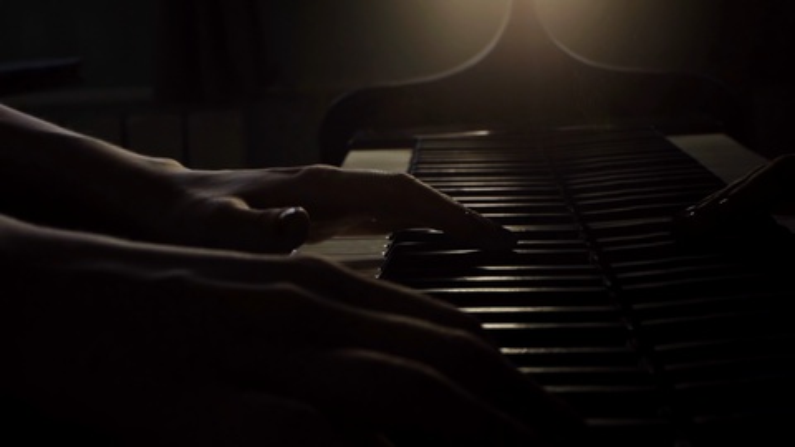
(1) Not the pixel distance, the real one: how far is the point at (63, 348) from the black piano key at (558, 333)?
a: 50.2cm b: 80.7cm c: 129.8cm d: 31.2cm
Solution: d
(2) Not the pixel distance, the real one: how far is the point at (96, 360) from the point at (20, 290)?
a: 6.3cm b: 25.1cm c: 49.9cm d: 12.6cm
Solution: a
(3) What is the depth value of the point at (20, 290)?
a: 86.5cm b: 49.1cm c: 27.9cm
Solution: a
(4) Looking at this photo, what's the depth of the black piano key at (558, 333)?
a: 371.7cm b: 53.0cm c: 101.5cm d: 194.2cm
Solution: c
(5) Guess how far the point at (63, 348) is from the lens.
a: 808.0cm b: 178.4cm c: 83.8cm d: 379.6cm
Solution: c
(6) distance camera the point at (96, 360)
a: 22.1cm b: 11.4cm c: 42.9cm d: 83.3cm
Solution: d
